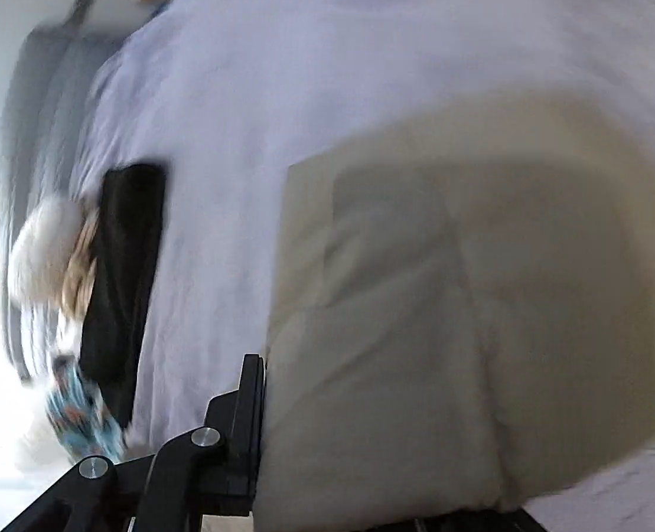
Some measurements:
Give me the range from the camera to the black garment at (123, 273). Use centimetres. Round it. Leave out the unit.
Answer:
49
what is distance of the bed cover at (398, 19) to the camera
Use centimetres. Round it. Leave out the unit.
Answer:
20
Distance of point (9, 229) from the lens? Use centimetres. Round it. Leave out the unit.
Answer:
103
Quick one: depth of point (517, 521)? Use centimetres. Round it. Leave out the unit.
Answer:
5
